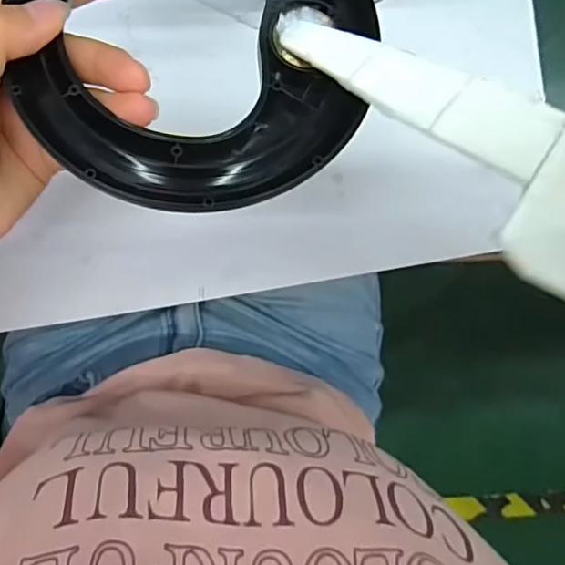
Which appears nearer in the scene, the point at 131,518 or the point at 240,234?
the point at 131,518

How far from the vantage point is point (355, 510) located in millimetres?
250

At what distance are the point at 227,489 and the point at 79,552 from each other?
0.065 metres

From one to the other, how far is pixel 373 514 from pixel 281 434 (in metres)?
0.054

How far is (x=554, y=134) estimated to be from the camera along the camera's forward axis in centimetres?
16.4

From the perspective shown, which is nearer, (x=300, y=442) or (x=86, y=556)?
(x=86, y=556)

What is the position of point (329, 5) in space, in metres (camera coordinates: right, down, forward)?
(0.016, -0.102, 0.184)

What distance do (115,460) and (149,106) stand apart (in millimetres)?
160

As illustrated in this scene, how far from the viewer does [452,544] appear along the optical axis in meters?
0.258

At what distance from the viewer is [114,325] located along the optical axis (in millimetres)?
466

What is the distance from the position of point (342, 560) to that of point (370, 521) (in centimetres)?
1.9

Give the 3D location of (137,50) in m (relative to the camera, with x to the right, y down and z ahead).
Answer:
(-0.090, -0.143, 0.296)

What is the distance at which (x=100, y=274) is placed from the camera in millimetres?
322

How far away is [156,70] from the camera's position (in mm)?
300

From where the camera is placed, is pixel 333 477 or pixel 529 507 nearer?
pixel 333 477

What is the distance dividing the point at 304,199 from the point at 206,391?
6.18 inches

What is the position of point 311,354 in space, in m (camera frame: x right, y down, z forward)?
(0.018, 0.057, 0.504)

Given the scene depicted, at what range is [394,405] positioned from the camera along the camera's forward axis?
1303mm

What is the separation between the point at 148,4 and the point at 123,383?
0.879ft

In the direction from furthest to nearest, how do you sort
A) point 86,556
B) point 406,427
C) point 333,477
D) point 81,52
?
point 406,427 > point 333,477 > point 86,556 > point 81,52

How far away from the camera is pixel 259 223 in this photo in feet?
1.137

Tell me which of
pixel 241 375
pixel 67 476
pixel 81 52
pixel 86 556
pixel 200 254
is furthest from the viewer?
pixel 241 375

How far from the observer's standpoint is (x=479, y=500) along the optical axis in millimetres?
1366
